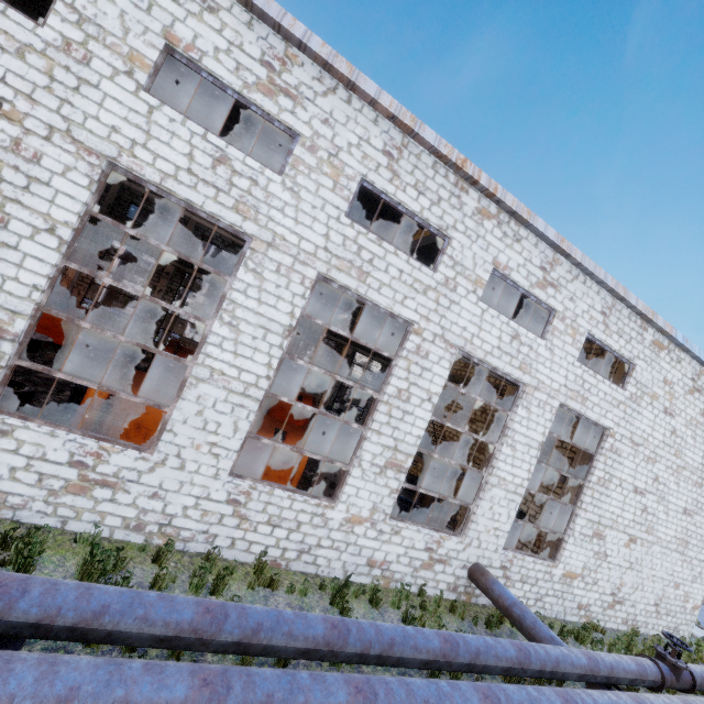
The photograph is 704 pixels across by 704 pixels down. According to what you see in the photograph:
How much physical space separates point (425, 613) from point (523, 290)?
31.1 ft

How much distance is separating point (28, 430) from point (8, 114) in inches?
219

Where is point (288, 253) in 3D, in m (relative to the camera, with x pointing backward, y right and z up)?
(-7.96, -1.43, 2.23)

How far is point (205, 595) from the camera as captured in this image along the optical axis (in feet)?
22.4

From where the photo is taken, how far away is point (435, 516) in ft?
54.3

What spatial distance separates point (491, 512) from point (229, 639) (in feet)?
28.3

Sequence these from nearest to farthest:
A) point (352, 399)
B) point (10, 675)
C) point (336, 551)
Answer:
point (10, 675) < point (336, 551) < point (352, 399)

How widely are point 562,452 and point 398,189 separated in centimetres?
1259

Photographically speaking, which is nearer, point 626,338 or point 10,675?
point 10,675

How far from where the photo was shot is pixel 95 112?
6469mm

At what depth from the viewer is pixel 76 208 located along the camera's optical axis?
6.51 m

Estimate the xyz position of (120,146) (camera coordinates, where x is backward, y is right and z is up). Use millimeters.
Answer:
(-6652, -4376, 3877)

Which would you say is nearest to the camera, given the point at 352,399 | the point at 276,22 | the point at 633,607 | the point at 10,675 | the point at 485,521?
the point at 10,675

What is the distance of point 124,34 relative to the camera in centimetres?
651

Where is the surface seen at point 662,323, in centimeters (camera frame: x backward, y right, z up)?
(-1265, 1117, 101)

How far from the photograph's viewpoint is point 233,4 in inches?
279

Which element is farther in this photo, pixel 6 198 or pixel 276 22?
pixel 276 22

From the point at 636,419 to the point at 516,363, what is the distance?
6407 mm

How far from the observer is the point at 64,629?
13.5 ft

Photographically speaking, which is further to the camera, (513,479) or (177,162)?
(513,479)

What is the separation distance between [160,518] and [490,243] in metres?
10.7

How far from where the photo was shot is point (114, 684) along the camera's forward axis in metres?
3.54

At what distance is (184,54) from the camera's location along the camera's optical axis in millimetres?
6871
